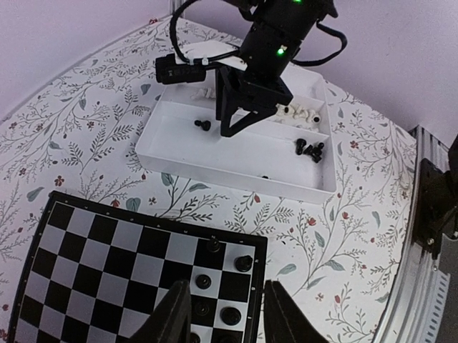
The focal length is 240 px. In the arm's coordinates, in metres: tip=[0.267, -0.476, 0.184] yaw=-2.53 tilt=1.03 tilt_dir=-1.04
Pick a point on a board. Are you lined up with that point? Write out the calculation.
Board: pixel (102, 264)
Where the gripper would land if lowered vertically: (209, 302)
Offset right in the image ≈ -0.119 m
Offset up in the image ≈ 0.029 m
Image right, in the arm's axes = (cos(yaw), sin(yaw)) = (cos(-2.53), sin(-2.53)) = (-0.819, -0.574)
Image up, in the arm's axes = (-sin(yaw), cos(yaw)) = (0.574, -0.819)
Move = offset right × image right + offset up × image up = -0.119 × (-0.819, -0.574) + 0.029 × (0.574, -0.819) = (0.114, 0.045) m
Target = tip + move = (0.267, -0.476) + (0.114, 0.045) = (0.381, -0.431) m
Distance to move = √(0.114² + 0.045²) = 0.123 m
Lined up (within 0.02 m)? 0.123 ≥ 0.02, so no
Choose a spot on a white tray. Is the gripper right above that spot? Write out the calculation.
White tray: pixel (174, 146)
Where the gripper would land if lowered vertically: (209, 302)
Offset right in the image ≈ -0.056 m
Offset up in the image ≈ 0.204 m
Image right, in the arm's axes = (cos(yaw), sin(yaw)) = (cos(-2.53), sin(-2.53)) = (-0.819, -0.574)
Image up, in the arm's axes = (-sin(yaw), cos(yaw)) = (0.574, -0.819)
Move = offset right × image right + offset up × image up = -0.056 × (-0.819, -0.574) + 0.204 × (0.574, -0.819) = (0.163, -0.135) m
Target = tip + move = (0.267, -0.476) + (0.163, -0.135) = (0.430, -0.611) m
Distance to move = √(0.163² + (-0.135)²) = 0.212 m
Lined up (within 0.02 m)? 0.212 ≥ 0.02, so no
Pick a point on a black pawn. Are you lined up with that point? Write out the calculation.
Black pawn: pixel (231, 316)
Where the gripper would land if lowered vertically: (209, 302)
Offset right in the image ≈ 0.023 m
Offset up in the image ≈ -0.015 m
Image right, in the arm's axes = (cos(yaw), sin(yaw)) = (cos(-2.53), sin(-2.53)) = (-0.819, -0.574)
Image up, in the arm's axes = (-sin(yaw), cos(yaw)) = (0.574, -0.819)
Move = offset right × image right + offset up × image up = 0.023 × (-0.819, -0.574) + (-0.015) × (0.574, -0.819) = (-0.027, -0.001) m
Target = tip + move = (0.267, -0.476) + (-0.027, -0.001) = (0.240, -0.477) m
Distance to move = √((-0.027)² + (-0.001)²) = 0.027 m
Lined up (within 0.02 m)? 0.027 ≥ 0.02, so no
